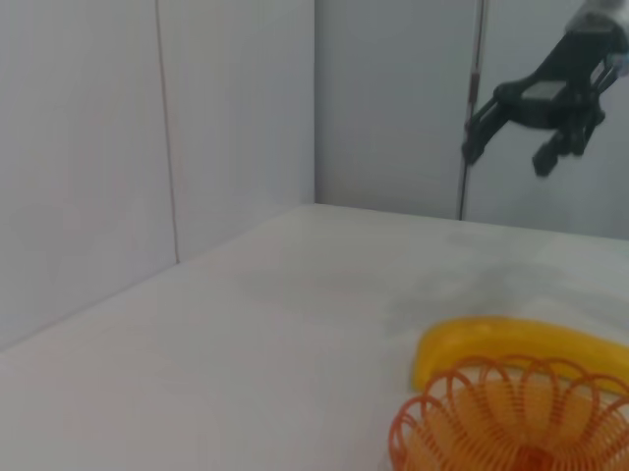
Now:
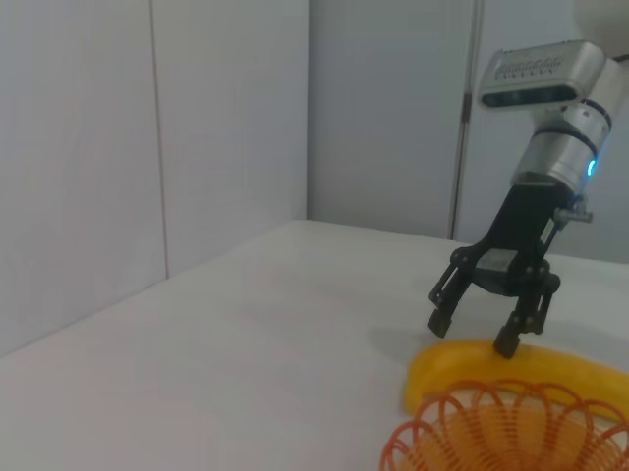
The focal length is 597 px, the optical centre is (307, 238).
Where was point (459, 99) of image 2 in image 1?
[466, 80]
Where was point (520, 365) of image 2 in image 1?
[527, 342]
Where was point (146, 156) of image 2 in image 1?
[155, 143]
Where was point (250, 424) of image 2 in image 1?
[262, 402]
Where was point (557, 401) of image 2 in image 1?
[564, 376]
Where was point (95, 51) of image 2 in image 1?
[102, 39]
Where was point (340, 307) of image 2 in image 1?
[349, 289]
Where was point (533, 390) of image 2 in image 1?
[539, 365]
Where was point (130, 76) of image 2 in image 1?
[137, 63]
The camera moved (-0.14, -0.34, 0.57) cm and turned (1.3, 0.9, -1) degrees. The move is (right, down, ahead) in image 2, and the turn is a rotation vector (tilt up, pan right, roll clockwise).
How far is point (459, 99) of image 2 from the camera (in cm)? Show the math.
Same point in image 1: (466, 80)
Lens distortion: small
Without the rotation = (466, 80) rotated by (-1.3, -0.9, 1) degrees = (458, 98)
Disparity in x = 458 − 459 = -1 px, too small to triangulate
Depth ≈ 86.6 cm
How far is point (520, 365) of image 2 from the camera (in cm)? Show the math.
Same point in image 1: (527, 342)
Lens distortion: small
Without the rotation = (527, 342) rotated by (-1.3, -0.9, 1) degrees = (515, 359)
Disparity in y = 359 − 365 = -6 px, too small to triangulate
Depth ≈ 45.6 cm
